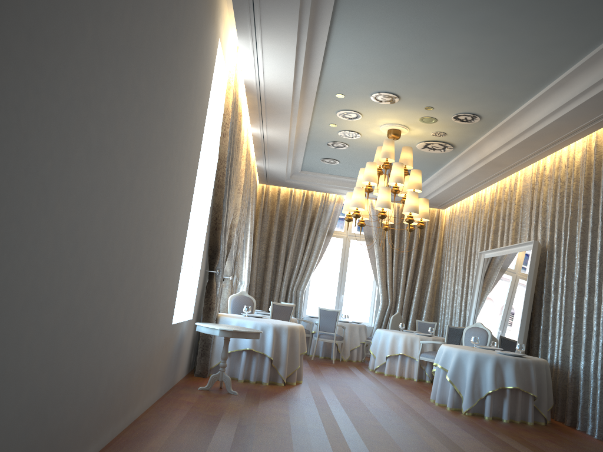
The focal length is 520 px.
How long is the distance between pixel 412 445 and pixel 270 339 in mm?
2810

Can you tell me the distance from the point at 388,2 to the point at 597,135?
4041 millimetres

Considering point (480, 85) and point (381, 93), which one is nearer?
point (480, 85)

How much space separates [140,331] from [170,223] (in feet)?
3.44

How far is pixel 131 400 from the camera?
4.27 meters

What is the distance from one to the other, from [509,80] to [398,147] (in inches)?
134

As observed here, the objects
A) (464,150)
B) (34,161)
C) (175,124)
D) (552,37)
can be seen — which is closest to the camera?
(34,161)

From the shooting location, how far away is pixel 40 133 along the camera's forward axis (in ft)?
7.09

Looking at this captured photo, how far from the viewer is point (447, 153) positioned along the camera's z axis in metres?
9.95

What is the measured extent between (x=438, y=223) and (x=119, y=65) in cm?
1200

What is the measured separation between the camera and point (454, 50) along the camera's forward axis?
6142 mm

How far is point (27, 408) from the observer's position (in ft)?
7.85

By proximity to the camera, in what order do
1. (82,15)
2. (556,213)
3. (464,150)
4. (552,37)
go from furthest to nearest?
(464,150)
(556,213)
(552,37)
(82,15)

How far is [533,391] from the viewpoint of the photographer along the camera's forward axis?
22.5 ft

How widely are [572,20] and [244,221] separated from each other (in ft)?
22.0

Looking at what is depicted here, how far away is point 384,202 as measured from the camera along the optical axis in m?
8.10

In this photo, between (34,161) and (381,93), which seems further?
(381,93)

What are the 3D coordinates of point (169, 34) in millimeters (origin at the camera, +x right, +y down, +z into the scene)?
(-987, -1437, 3915)

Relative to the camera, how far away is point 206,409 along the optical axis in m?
5.25

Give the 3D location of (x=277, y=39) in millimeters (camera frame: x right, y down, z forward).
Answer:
(-276, -2109, 5890)

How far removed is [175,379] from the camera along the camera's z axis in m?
6.29

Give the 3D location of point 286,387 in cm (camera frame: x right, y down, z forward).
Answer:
(-21, 222, 716)

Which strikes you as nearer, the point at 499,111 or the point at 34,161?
the point at 34,161
